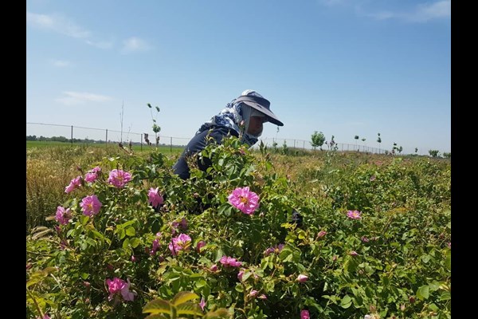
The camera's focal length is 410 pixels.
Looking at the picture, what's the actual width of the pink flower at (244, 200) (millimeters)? 64 millimeters
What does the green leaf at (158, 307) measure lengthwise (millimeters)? 49 millimeters
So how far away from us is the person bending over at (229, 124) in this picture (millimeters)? 2069 millimeters
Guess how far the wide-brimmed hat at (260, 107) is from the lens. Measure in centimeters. 220.5 centimeters
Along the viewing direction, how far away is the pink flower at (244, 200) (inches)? 43.3 inches
